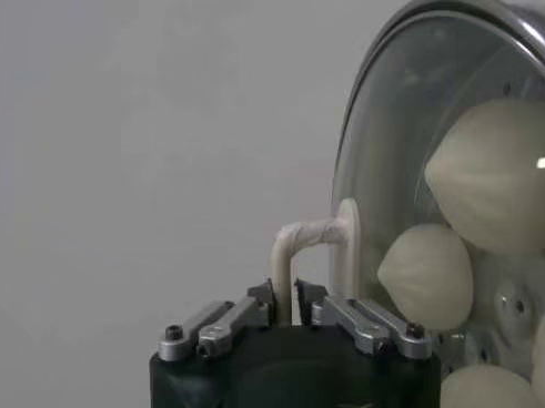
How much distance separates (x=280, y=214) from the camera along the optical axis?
51.5 centimetres

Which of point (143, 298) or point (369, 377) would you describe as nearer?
point (369, 377)

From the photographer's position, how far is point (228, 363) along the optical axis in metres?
0.15

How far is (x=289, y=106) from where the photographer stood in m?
0.51

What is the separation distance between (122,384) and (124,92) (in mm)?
409

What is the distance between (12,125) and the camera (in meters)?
0.49

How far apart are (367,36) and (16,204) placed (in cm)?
54.7

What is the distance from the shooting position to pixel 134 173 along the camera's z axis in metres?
0.50

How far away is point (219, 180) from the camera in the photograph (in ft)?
1.66

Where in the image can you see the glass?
(396, 112)

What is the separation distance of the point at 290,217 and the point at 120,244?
0.24m

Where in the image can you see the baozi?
(507, 177)

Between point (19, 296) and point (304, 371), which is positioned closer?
point (304, 371)

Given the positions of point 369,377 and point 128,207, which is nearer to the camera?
point 369,377

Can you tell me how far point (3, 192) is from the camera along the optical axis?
0.49 meters

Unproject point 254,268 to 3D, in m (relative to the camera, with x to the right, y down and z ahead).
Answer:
(-0.026, 0.091, 0.515)

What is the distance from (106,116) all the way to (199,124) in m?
0.13

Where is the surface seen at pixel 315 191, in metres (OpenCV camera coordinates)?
(0.061, -0.018, 0.520)

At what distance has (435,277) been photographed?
0.888 feet
